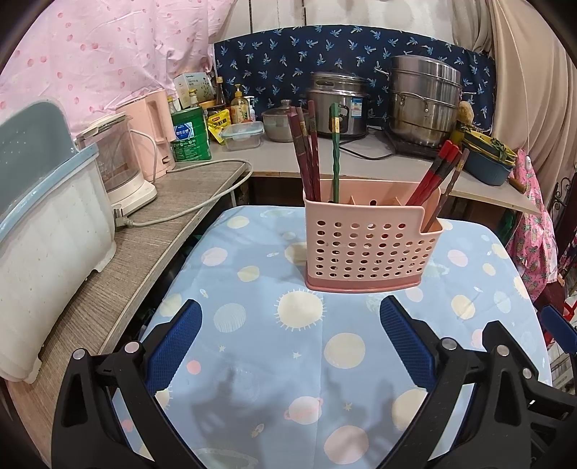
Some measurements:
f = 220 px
| pixel (x=197, y=272) depth value | 35.0 cm |
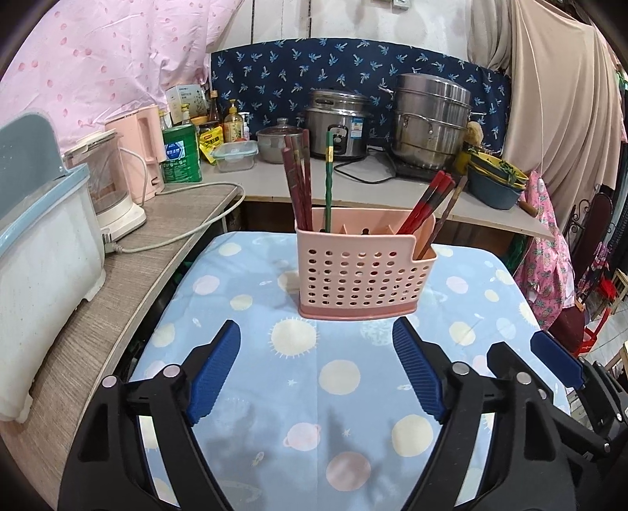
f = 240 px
| pixel (x=486, y=374) depth value | 24.8 cm |
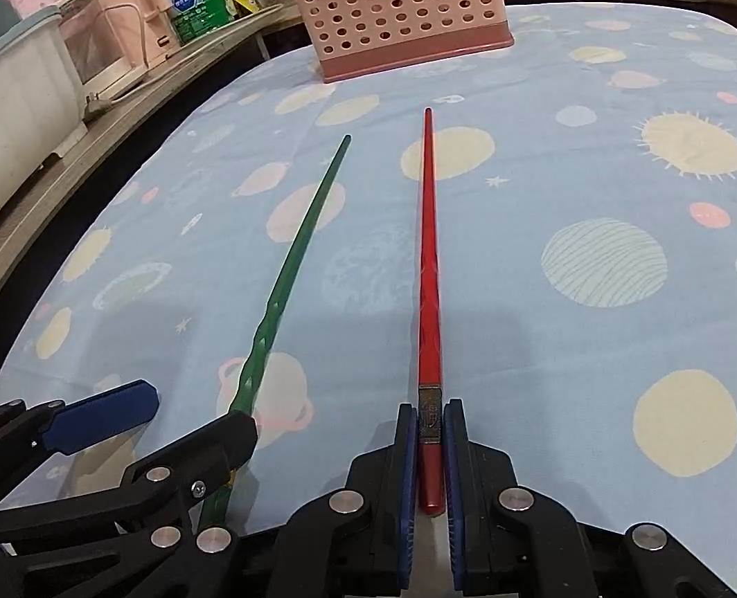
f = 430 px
| pixel (x=309, y=11) depth value | 33.0 cm |
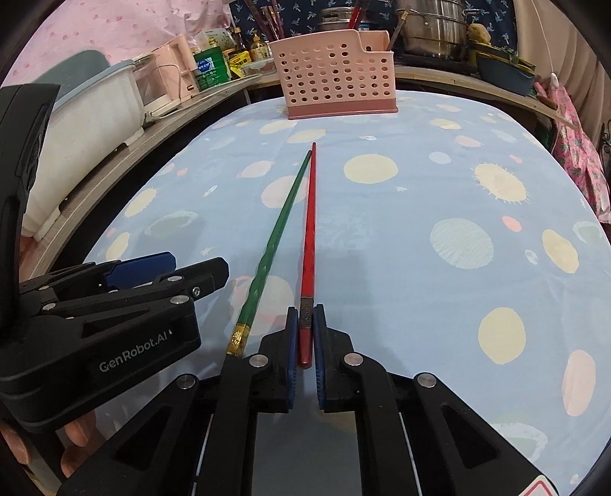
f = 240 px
| pixel (x=335, y=246) depth value | 15.8 cm |
